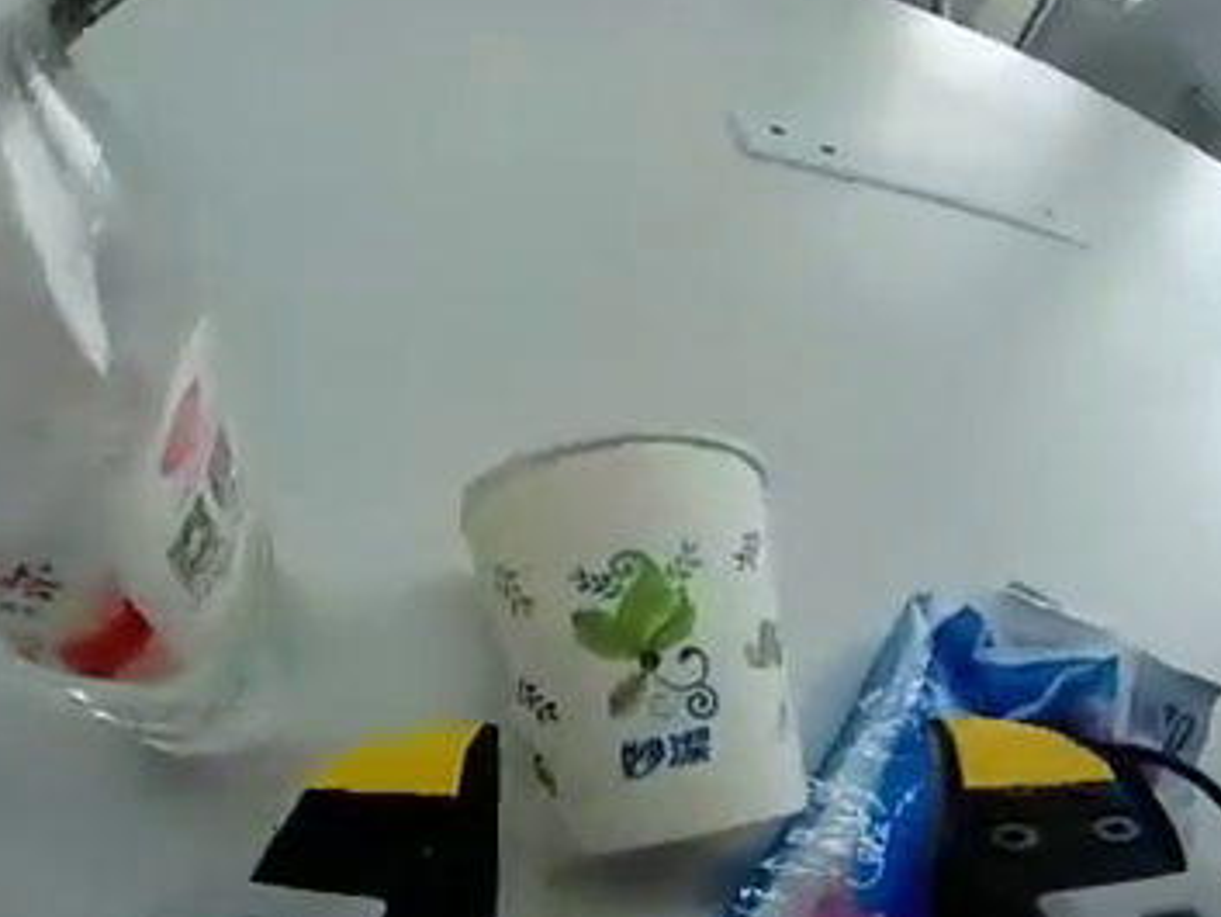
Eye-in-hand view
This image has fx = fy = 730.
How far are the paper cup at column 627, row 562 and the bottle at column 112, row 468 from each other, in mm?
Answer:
Somewhere around 92 millimetres.
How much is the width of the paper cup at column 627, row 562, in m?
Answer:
Around 0.054 metres, I'd say.
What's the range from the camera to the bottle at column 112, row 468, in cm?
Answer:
It's 6.2 centimetres away.
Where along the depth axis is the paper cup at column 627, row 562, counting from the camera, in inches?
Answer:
Roughly 5.3 inches.
